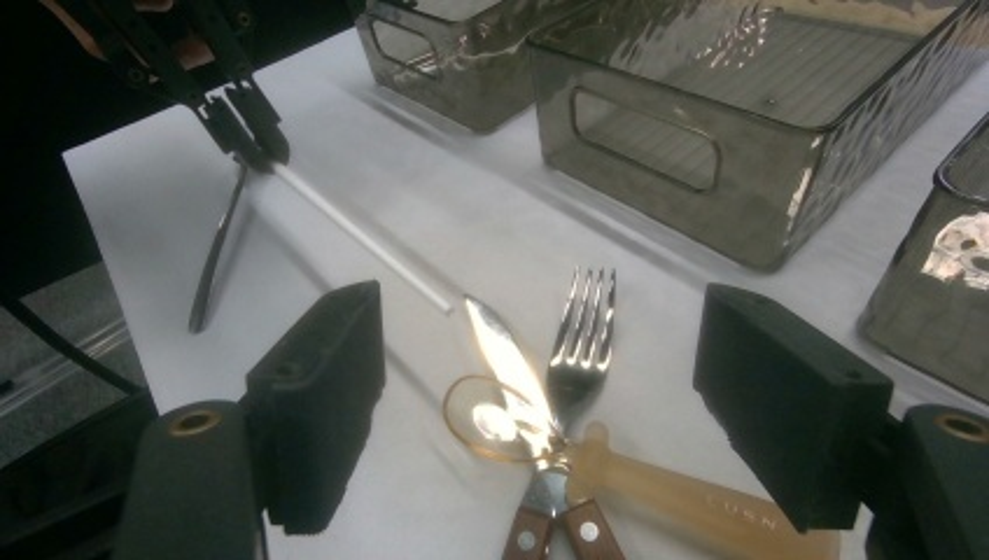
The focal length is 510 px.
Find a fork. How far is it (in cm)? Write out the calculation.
Pixel: (579, 367)
Edge pixels: (553, 344), (610, 358)
Span in pixels = √((610 - 553)² + (358 - 344)²) = 59 px
True span ≈ 2.4 cm
Distance from the camera = focal length · true span / span in pixels = 510 · 2.4 / 59 = 20.7 cm
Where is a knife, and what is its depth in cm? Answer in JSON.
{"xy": [544, 507], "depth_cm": 17.2}
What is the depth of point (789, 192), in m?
0.20
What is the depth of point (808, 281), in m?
0.23
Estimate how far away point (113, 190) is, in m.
0.38
